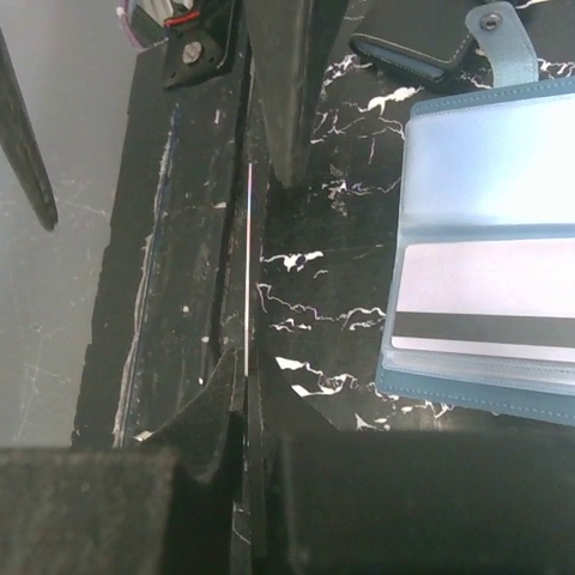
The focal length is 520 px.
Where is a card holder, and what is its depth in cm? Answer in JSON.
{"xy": [507, 316], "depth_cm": 22.7}
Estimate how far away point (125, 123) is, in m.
0.46
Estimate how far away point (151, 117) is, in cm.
43.8
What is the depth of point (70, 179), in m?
0.49
